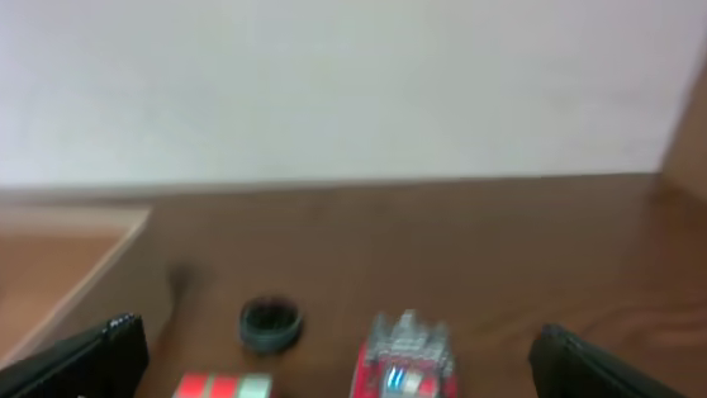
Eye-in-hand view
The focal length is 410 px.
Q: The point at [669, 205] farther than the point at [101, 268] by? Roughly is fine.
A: Roughly 13 inches.
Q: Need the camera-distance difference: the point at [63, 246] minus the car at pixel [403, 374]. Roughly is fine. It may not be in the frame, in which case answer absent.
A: Something like 5 inches.
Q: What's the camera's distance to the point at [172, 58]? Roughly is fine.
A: Roughly 21 inches from the viewpoint.
